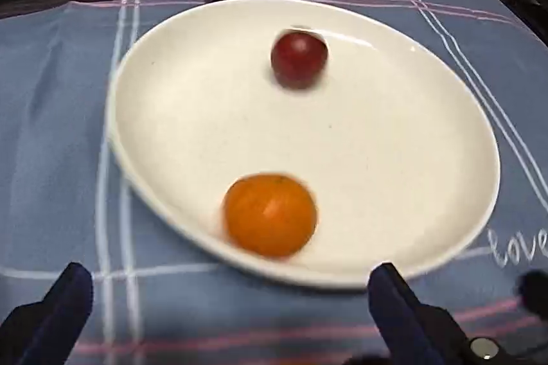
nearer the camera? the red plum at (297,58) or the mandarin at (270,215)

mandarin

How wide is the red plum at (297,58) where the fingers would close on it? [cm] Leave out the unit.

3.9

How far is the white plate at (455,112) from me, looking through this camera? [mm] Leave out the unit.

258

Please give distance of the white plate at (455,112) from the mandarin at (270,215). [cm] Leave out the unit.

18.5

